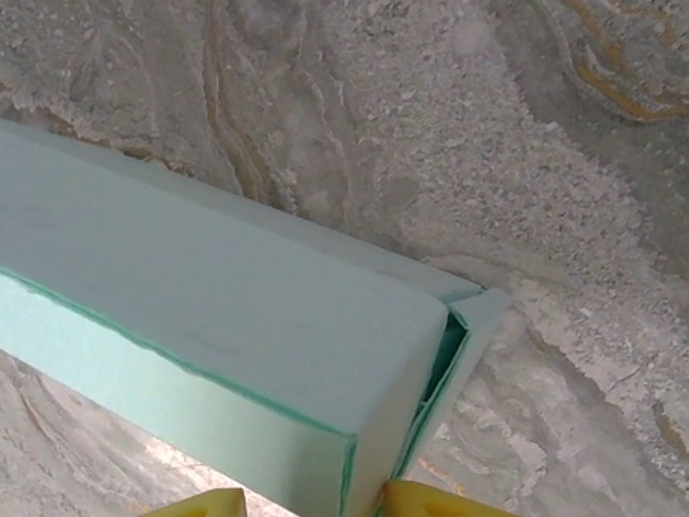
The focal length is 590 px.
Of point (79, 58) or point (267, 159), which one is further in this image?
point (79, 58)

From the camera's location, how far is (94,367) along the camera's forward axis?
3.83 inches

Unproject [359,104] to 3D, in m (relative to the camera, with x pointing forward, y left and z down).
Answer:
(0.207, -0.005, -0.053)

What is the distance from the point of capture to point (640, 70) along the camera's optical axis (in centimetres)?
18.3

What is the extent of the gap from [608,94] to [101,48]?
0.19 meters

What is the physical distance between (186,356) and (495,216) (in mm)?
130

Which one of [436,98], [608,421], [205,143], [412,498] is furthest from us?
[205,143]

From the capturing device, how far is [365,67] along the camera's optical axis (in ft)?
0.68

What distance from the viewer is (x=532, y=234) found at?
189mm

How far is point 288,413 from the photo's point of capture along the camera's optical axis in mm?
82

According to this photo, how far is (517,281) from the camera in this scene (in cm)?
18.9

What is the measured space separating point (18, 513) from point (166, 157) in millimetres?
166

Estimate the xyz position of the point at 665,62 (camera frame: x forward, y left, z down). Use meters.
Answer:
(0.181, -0.094, -0.057)

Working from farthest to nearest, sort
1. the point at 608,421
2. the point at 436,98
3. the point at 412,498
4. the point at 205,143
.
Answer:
the point at 205,143, the point at 436,98, the point at 608,421, the point at 412,498

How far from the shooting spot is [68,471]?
0.23 metres

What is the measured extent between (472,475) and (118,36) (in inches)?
8.40

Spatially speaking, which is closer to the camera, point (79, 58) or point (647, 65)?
point (647, 65)

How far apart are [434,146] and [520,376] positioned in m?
0.08

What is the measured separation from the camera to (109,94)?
23.7cm

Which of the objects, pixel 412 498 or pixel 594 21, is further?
pixel 594 21

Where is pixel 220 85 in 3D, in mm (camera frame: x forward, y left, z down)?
(222, 47, -65)

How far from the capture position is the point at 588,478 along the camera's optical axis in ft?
0.59

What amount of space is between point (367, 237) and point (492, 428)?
0.07m
